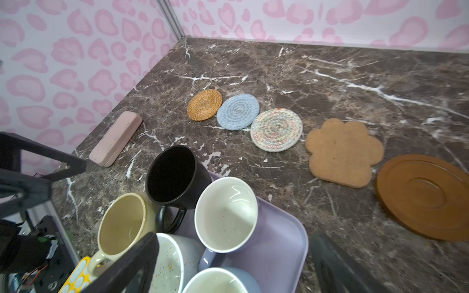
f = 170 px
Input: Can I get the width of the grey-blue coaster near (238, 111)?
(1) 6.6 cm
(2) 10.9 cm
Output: 2
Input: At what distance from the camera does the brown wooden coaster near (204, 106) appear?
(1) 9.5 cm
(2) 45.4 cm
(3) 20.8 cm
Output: 2
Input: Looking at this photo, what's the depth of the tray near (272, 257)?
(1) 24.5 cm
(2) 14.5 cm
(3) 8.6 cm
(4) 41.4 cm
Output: 1
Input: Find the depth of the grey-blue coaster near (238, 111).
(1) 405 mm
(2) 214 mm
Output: 1
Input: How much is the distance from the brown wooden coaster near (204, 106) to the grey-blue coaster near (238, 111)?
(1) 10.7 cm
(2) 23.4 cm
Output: 1
